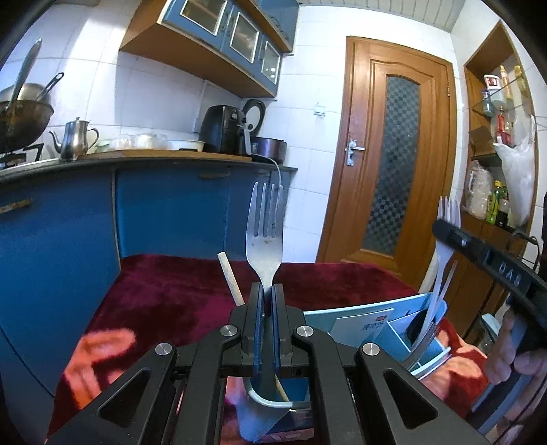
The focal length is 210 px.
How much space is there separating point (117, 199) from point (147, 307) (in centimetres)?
28.0

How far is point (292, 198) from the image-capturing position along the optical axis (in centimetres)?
150.9

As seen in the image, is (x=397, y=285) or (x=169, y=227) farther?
(x=169, y=227)

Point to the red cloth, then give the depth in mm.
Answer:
(164, 298), 269 mm

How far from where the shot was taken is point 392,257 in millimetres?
1317

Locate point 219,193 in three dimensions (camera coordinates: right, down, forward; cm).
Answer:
(-18.0, -14.8, 74.5)

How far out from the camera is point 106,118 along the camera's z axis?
1.970 feet

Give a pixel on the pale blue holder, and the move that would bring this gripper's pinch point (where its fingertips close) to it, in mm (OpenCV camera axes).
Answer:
(407,308), offset (130, 35, 26)

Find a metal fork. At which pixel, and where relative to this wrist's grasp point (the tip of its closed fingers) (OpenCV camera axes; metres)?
[265, 233], offset (-0.002, -0.035, 0.007)

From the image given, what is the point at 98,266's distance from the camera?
14.08 inches

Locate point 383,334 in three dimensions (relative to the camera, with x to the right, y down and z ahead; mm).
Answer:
(101, 88, 152)

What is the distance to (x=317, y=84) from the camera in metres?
1.209

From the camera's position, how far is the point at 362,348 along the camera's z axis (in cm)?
6.5

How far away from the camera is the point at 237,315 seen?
0.297ft

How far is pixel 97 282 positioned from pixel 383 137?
5.169 feet

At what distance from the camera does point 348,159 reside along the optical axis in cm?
126.3

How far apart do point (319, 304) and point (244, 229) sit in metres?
0.733

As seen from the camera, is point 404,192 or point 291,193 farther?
point 291,193

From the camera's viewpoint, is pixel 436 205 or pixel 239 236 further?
pixel 436 205

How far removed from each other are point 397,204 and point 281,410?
57.80 inches
